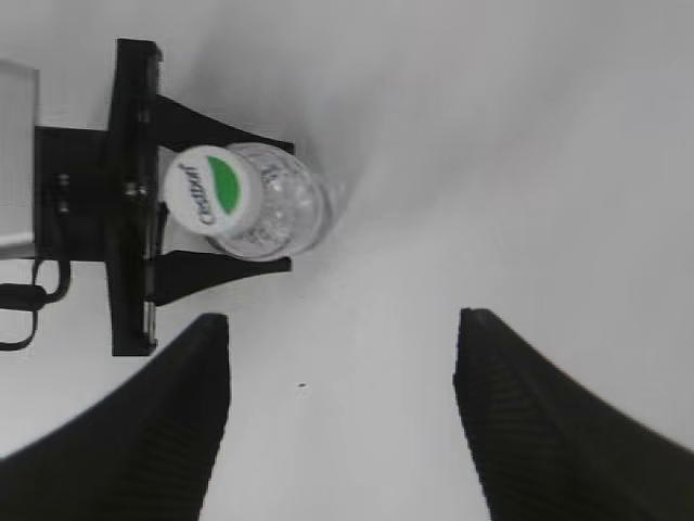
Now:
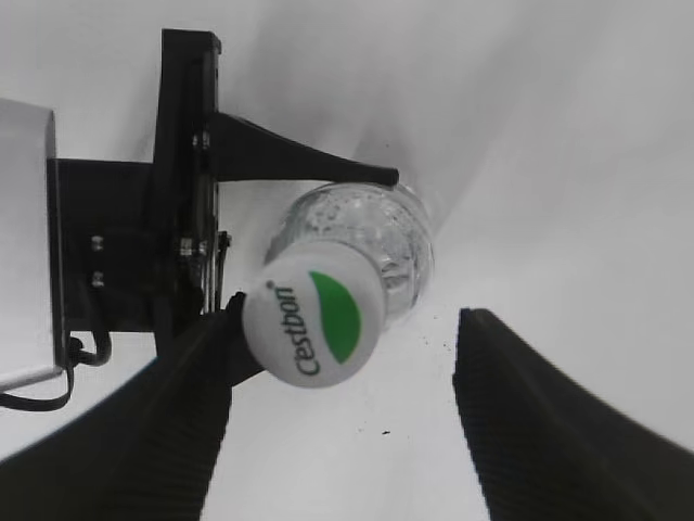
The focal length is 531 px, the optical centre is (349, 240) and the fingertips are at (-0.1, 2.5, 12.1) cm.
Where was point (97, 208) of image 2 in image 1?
[63, 157]
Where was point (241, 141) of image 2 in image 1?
[175, 118]
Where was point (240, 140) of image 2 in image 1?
[174, 117]
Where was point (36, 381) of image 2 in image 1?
[19, 250]
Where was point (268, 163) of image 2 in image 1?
[196, 135]
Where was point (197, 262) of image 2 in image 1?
[139, 207]
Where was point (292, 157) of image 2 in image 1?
[210, 129]
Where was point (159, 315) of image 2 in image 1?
[109, 242]
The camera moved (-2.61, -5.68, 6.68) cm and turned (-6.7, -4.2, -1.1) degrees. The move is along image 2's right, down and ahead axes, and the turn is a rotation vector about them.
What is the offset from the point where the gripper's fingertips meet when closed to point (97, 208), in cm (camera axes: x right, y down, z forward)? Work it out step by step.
Match in image 1: (63, 157)
Lens distortion: small
Corrected for the turn = (63, 157) rotated by (6.7, 4.2, 1.1) degrees = (107, 91)
Shift in y = 91 − 208 = -117 px
Pixels from centre = 91 − 240 = -149 px
Depth = (focal length × move down − pixels from centre × move ahead) / shift = (531 × (-5.68) − (-149) × 6.68) / (-117) = (-3016.08 − (-995.32)) / (-117) = -2020.76 / (-117) = 17.3 cm
Right of the camera = (x − centre x) × depth / focal length = (97 − 349) × 17.3 / 531 = -8.2 cm
Down from the camera = (y − centre y) × depth / focal length = (208 − 240) × 17.3 / 531 = -1.0 cm
From the fingertips = (right, down, depth) − fingertips = (-8.2, -1.0, 17.3) − (-0.1, 2.5, 12.1) = (-8.1, -3.5, 5.2) cm
Between the fingers? no
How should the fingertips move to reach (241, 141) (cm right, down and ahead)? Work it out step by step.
Match in image 1: (175, 118)
Lens distortion: small
Corrected for the turn = (175, 118) rotated by (6.7, 4.2, 1.1) degrees = (215, 51)
Shift in y = 51 − 141 = -90 px
Pixels from centre = 51 − 240 = -189 px
Depth = (focal length × move down − pixels from centre × move ahead) / shift = (531 × (-5.68) − (-189) × 6.68) / (-90) = (-3016.08 − (-1262.52)) / (-90) = -1753.56 / (-90) = 19.5 cm
Right of the camera = (x − centre x) × depth / focal length = (241 − 349) × 19.5 / 531 = -4.0 cm
Down from the camera = (y − centre y) × depth / focal length = (141 − 240) × 19.5 / 531 = -3.6 cm
From the fingertips = (right, down, depth) − fingertips = (-4.0, -3.6, 19.5) − (-0.1, 2.5, 12.1) = (-3.9, -6.1, 7.4) cm
Between the fingers? no
